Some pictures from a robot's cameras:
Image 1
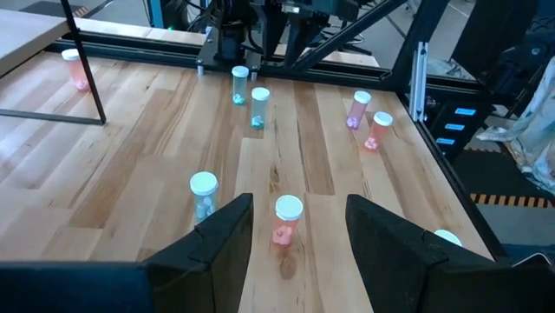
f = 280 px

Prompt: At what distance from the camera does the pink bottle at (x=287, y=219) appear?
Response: 269 millimetres

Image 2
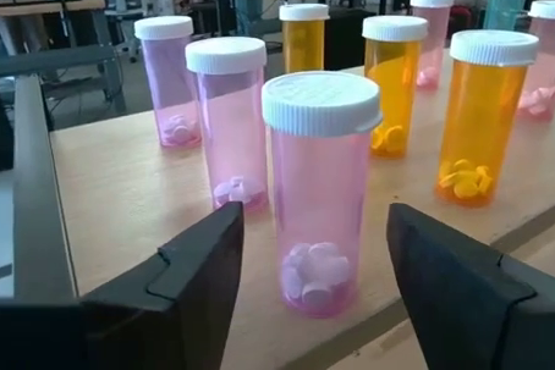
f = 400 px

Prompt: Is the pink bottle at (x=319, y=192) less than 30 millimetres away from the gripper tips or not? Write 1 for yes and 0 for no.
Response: 1

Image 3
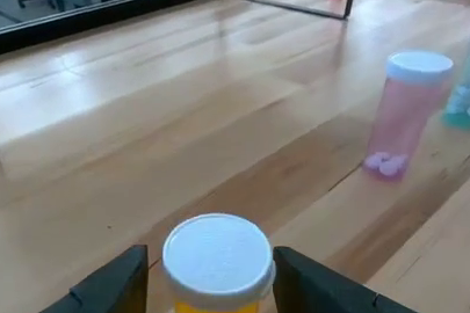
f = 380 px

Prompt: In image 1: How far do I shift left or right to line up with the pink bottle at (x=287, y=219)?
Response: Left 3 millimetres

